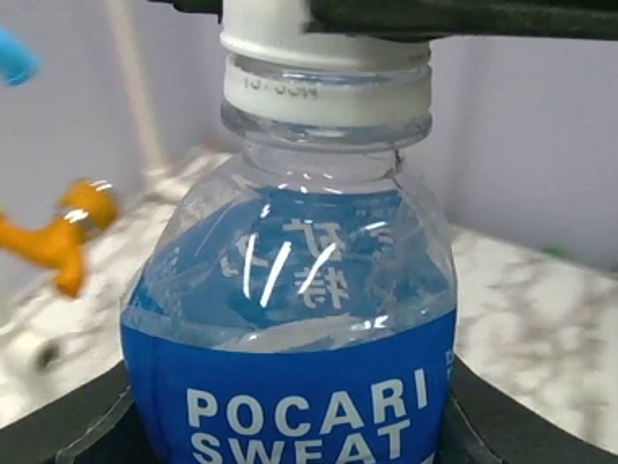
The cap seen at (275, 36) closer than the orange fitting seen at (47, 232)? Return a boolean. True
The point at (451, 127) closer than the blue label seen at (291, 394)? Return a boolean. False
The point at (161, 274) closer than the point at (121, 5)? Return a boolean. True
The point at (64, 222) closer than the point at (191, 36)? Return a boolean. True
The point at (104, 75) closer than the point at (610, 432)? Return a boolean. False
How far is the orange fitting seen at (47, 232) from the point at (610, 432)? No need to be exact. Roughly 0.57 m.
